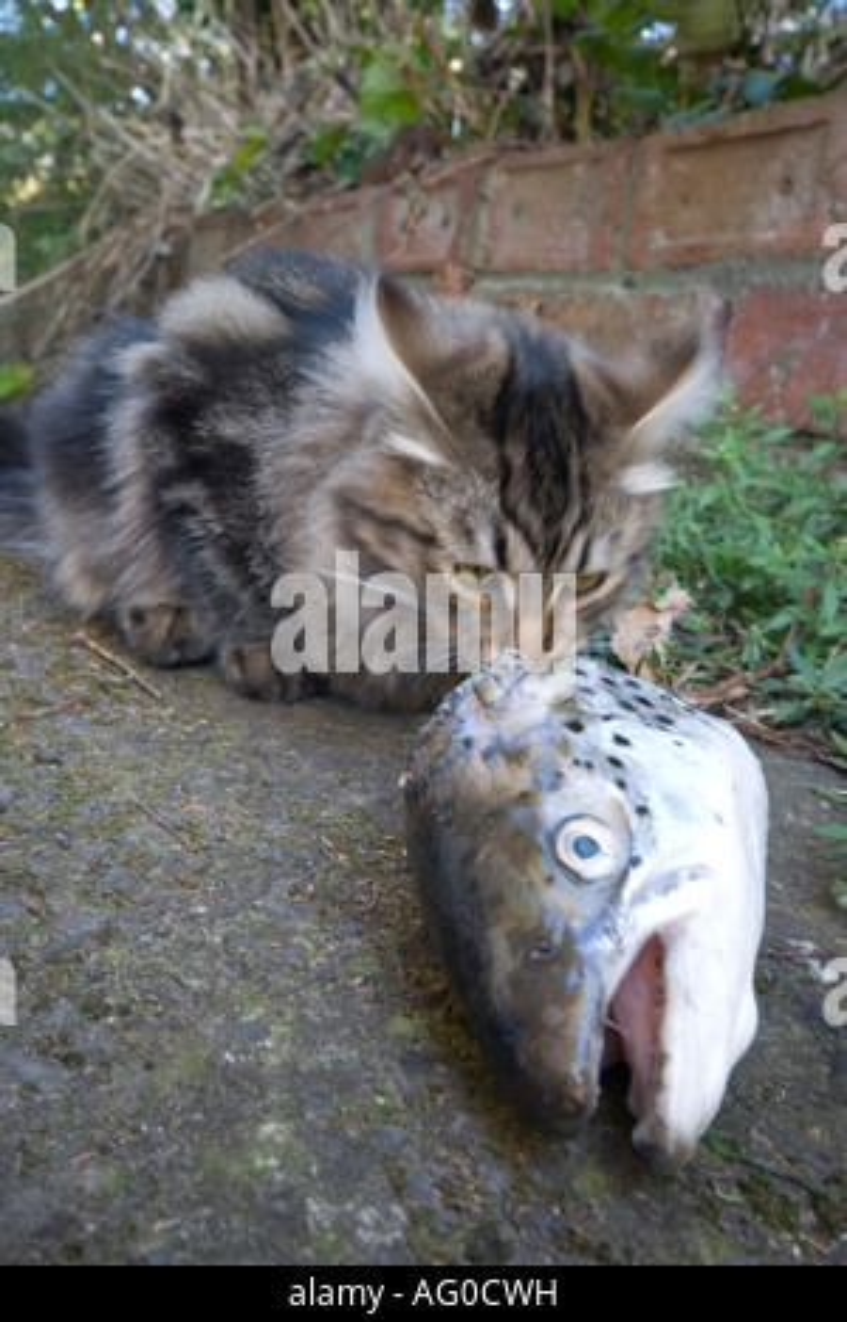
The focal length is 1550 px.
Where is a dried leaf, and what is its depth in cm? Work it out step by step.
Location: (647, 631)
Opposite edges: (625, 665), (676, 588)
Apparent size = sqrt((676 - 625)**2 + (665 - 588)**2) = 92 px
Actual size ~ 3.5 cm
Depth = focal length * actual size / apparent size = 1550 * 3.5 / 92 = 59.0 cm
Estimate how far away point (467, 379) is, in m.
0.520
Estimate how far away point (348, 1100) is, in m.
0.368
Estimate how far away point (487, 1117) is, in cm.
36.8
